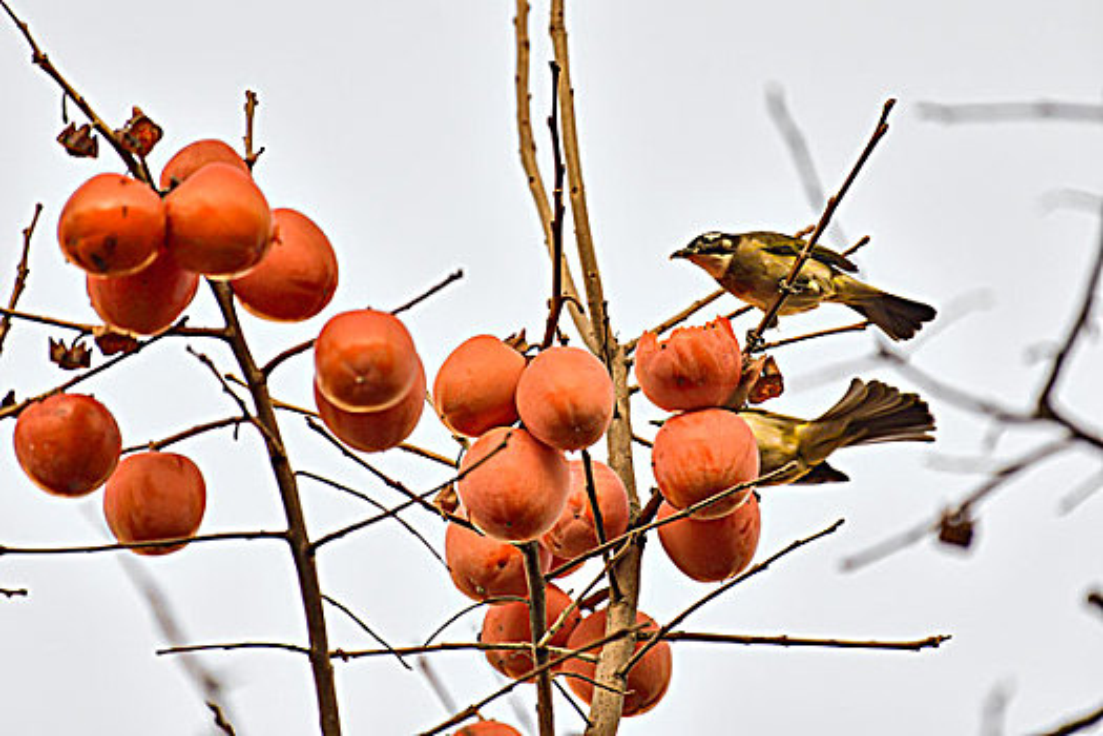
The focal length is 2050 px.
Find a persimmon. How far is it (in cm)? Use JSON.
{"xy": [513, 484], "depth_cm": 124.5}
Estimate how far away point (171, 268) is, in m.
1.182
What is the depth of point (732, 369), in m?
1.343
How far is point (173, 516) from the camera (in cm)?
124.6
